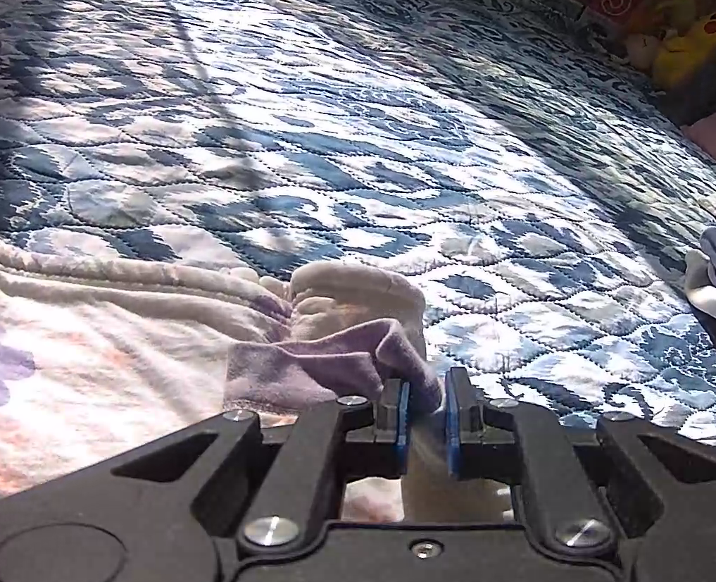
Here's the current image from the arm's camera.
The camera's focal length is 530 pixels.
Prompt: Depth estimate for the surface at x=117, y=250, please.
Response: 0.253 m.

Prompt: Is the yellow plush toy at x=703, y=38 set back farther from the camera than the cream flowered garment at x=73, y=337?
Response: Yes.

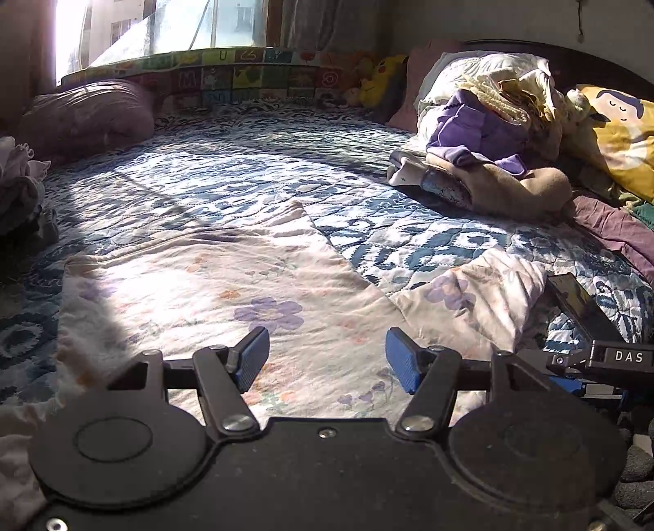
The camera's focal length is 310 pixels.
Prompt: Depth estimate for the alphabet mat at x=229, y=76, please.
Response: 1.373 m.

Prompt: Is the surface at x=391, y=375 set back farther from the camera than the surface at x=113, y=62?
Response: No.

